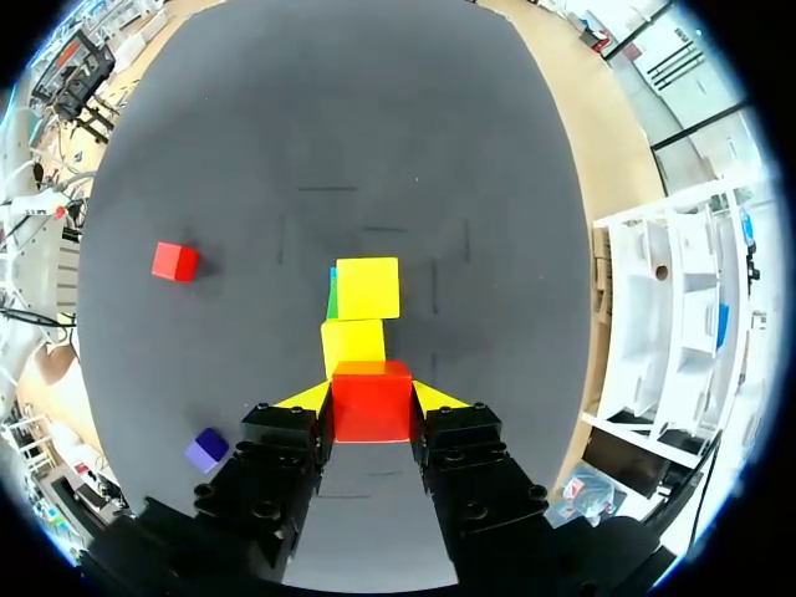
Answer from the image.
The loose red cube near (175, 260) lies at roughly seventeen centimetres from the camera.
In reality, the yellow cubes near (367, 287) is three centimetres wide.
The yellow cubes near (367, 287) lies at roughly thirteen centimetres from the camera.
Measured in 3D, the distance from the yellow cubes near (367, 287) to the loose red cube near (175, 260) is seventeen centimetres.
